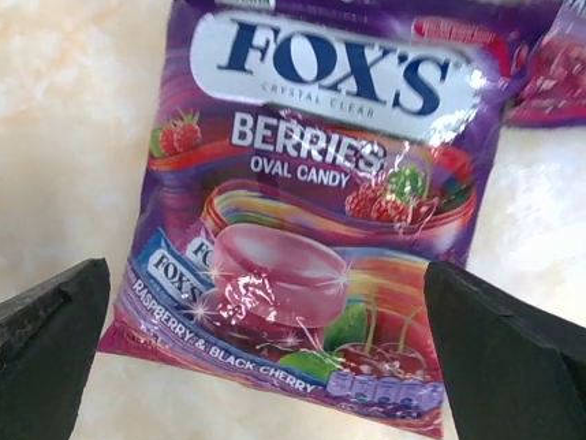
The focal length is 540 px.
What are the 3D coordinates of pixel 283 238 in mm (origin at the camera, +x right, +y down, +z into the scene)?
(-3, 6, 183)

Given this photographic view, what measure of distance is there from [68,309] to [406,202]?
0.360 feet

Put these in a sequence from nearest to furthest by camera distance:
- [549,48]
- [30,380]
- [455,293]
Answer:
[30,380]
[455,293]
[549,48]

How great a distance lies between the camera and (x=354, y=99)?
173 millimetres

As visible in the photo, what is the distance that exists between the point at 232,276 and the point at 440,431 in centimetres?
9.7

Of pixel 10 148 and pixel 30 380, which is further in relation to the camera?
pixel 10 148

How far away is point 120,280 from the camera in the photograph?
0.692ft

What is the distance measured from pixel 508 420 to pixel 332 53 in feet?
0.390

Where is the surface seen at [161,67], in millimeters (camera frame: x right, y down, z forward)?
(-52, -61, 211)

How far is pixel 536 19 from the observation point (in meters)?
0.166

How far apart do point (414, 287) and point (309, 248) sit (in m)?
0.039

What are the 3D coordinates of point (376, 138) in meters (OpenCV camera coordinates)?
(0.027, -0.027, 0.175)

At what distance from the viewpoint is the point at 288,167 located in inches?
7.04

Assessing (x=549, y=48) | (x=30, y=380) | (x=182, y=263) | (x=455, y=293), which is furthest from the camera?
(x=182, y=263)

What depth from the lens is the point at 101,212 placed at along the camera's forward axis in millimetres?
222

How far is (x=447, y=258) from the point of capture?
18.8 cm

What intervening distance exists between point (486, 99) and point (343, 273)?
0.242 ft

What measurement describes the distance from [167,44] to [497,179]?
0.130 metres

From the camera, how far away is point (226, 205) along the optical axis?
186 millimetres

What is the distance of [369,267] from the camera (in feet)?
0.604

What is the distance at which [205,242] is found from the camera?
190 millimetres

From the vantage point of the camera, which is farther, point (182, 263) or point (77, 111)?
point (77, 111)

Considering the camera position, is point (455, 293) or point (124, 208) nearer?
point (455, 293)
